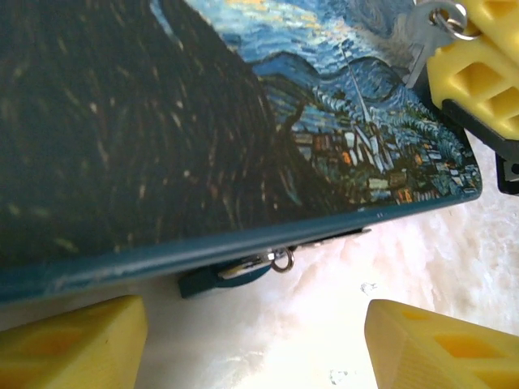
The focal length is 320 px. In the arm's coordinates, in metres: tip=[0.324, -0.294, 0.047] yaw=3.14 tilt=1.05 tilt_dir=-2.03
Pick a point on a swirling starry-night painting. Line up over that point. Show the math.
Swirling starry-night painting: pixel (162, 121)
Going straight down, the gripper lands at: (203, 319)
Gap right in the picture ≈ -0.049 m
Gap up in the picture ≈ 0.020 m
Picture right, in the arm's axes = (cos(yaw), sin(yaw)) = (cos(3.14), sin(3.14)) = (-1.000, 0.002)
Picture up, in the arm's axes = (-sin(yaw), cos(yaw)) = (-0.002, -1.000)
Move = gap right × picture right + gap up × picture up = -0.049 × (-1.000, 0.002) + 0.020 × (-0.002, -1.000) = (0.049, -0.020) m
New position = tip + move = (0.324, -0.294) + (0.049, -0.020) = (0.373, -0.314) m
Length of the move = √(0.049² + (-0.020)²) = 0.053 m
Lined up already (within 0.02 m)? 0.053 ≥ 0.02, so no
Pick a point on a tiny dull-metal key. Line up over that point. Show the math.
Tiny dull-metal key: pixel (420, 42)
Going straight down, the gripper lands at: (203, 319)
Gap right in the picture ≈ 0.016 m
Gap up in the picture ≈ 0.070 m
Picture right, in the arm's axes = (cos(yaw), sin(yaw)) = (cos(3.14), sin(3.14)) = (-1.000, 0.002)
Picture up, in the arm's axes = (-sin(yaw), cos(yaw)) = (-0.002, -1.000)
Move = gap right × picture right + gap up × picture up = 0.016 × (-1.000, 0.002) + 0.070 × (-0.002, -1.000) = (-0.016, -0.070) m
New position = tip + move = (0.324, -0.294) + (-0.016, -0.070) = (0.308, -0.364) m
Length of the move = √((-0.016)² + (-0.070)²) = 0.072 m
Lined up already (within 0.02 m)? 0.072 ≥ 0.02, so no
